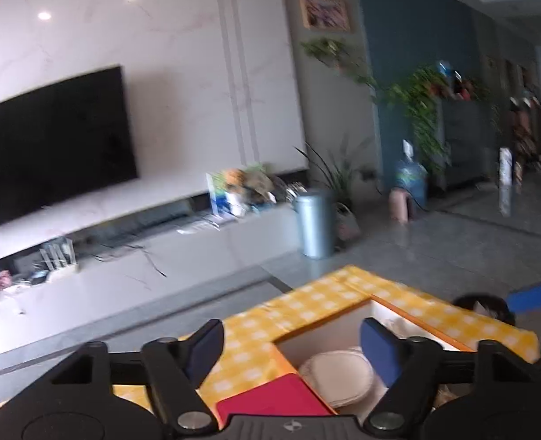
Range to point column 86, row 181?
a: 3.24 m
b: 1.63 m

b: 1.63 m

Identify whichever of point column 46, row 156 and point column 382, row 115 lies farther from the camera.
a: point column 382, row 115
b: point column 46, row 156

a: point column 382, row 115

From this vantage point, how far off is point column 207, row 281?
a: 3.46 m
b: 1.90 m

b: 1.90 m

Is point column 383, row 15 less than 6 m away from where the picture was taken?
a: No
b: Yes

b: Yes

please estimate depth for point column 337, row 81
a: 2.36 m
b: 22.83 m
c: 5.02 m
d: 10.71 m

a: 2.36 m

Estimate, in the real 3D scene, the distance from point column 46, row 156 to point column 337, row 81.
a: 2.08 m
b: 3.14 m

a: 2.08 m

Depth estimate for point column 364, row 40, please.
a: 1.64 m
b: 2.39 m

b: 2.39 m

